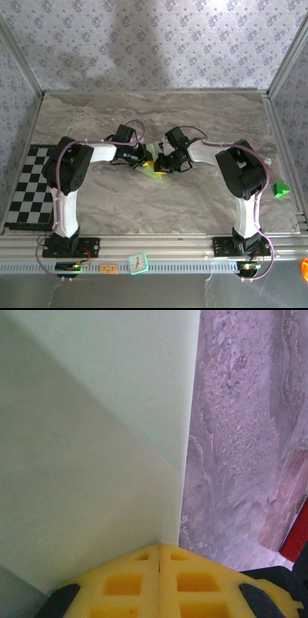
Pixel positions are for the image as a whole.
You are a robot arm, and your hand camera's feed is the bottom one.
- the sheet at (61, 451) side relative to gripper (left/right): Left
